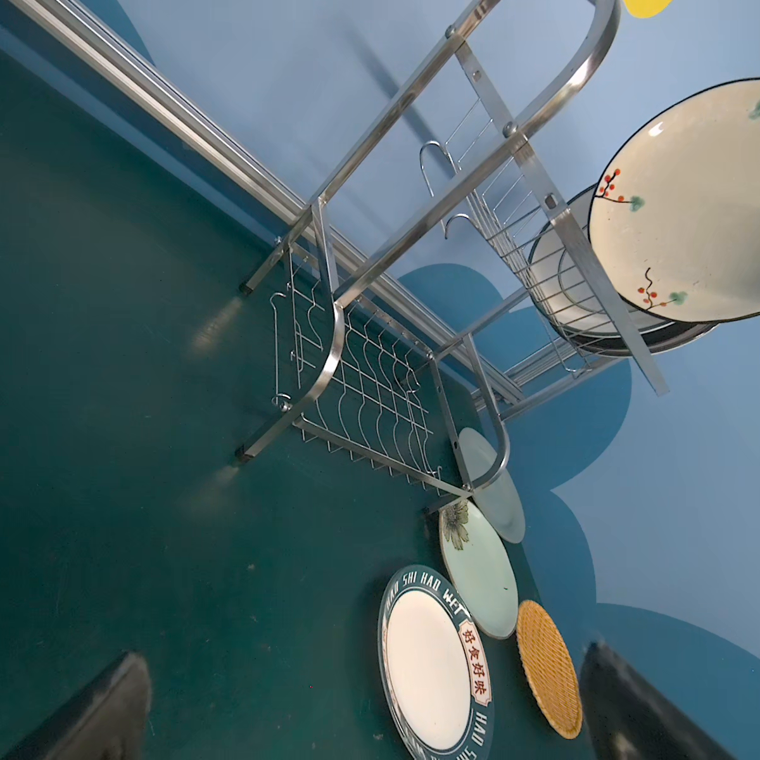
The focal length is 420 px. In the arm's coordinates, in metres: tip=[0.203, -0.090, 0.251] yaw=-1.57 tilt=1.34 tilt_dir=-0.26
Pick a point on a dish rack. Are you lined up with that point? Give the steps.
Dish rack: pixel (329, 368)
Where the gripper would land if it went straight down: (25, 758)
Offset right in the image ≈ 0.071 m
Offset up in the image ≈ 0.235 m
Image right, in the arm's axes = (cos(yaw), sin(yaw)) = (cos(-1.57), sin(-1.57)) = (0.001, -1.000)
Image up, in the arm's axes = (-sin(yaw), cos(yaw)) = (1.000, 0.001)
Move = offset right × image right + offset up × image up = 0.071 × (0.001, -1.000) + 0.235 × (1.000, 0.001) = (0.235, -0.071) m
Goal = tip + move = (0.203, -0.090) + (0.235, -0.071) = (0.438, -0.161) m
Distance to move = √(0.235² + (-0.071)²) = 0.245 m
Lined up (within 0.02 m)? 0.245 ≥ 0.02, so no
